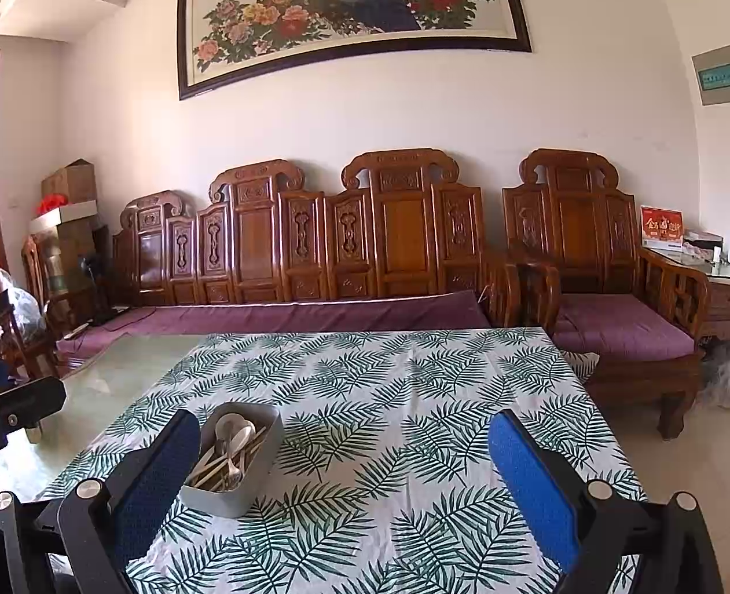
(1) Find which of the point at x=477, y=419 and the point at x=522, y=135 lies farther from the camera.
Solution: The point at x=522, y=135 is farther.
(2) Please estimate how far the point at x=144, y=344 lies from the point at x=477, y=419. [cm] No need to be exact.
Solution: They're about 98cm apart.
(3) Measure the point at x=237, y=253 to the point at x=160, y=452, straight line. [cm] No need to be exact.
Solution: Best guess: 169cm.
(4) More than 40cm between the camera and the point at x=144, y=344?
Solution: Yes
(5) From the camera's point of view, is the point at x=237, y=253 or the point at x=571, y=511 farther away?
Solution: The point at x=237, y=253 is the more distant one.
(6) Please tell me whether the point at x=160, y=452 or the point at x=231, y=413 is farther from the camera.
Solution: The point at x=231, y=413, it's more distant.
